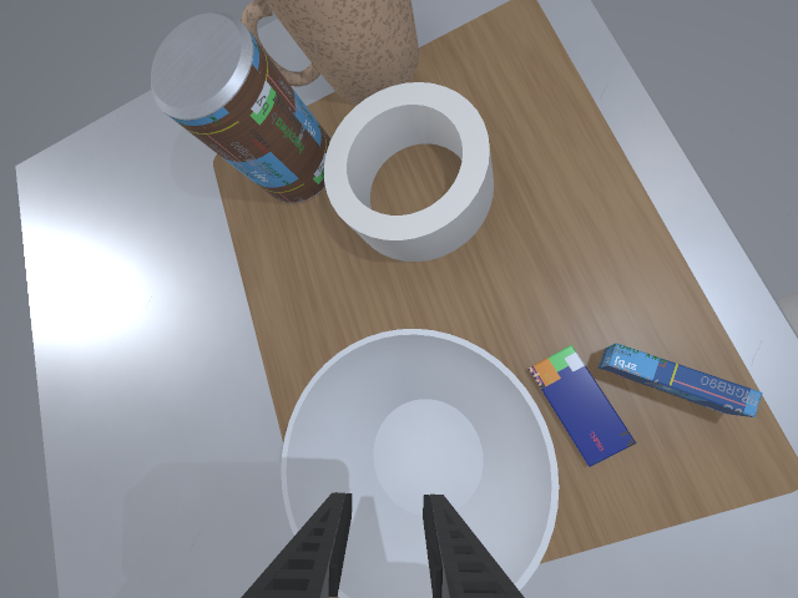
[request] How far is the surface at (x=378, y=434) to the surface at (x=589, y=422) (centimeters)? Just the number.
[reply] 13
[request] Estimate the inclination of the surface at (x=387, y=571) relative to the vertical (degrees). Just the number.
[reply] 37
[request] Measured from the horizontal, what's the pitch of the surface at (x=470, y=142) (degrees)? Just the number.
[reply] 0
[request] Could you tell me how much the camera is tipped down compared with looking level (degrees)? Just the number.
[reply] 71
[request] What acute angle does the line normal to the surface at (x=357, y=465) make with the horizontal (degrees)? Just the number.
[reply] 43
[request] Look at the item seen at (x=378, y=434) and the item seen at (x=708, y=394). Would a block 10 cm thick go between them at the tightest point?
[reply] Nope
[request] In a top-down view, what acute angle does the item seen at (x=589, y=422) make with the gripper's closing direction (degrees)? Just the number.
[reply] 60
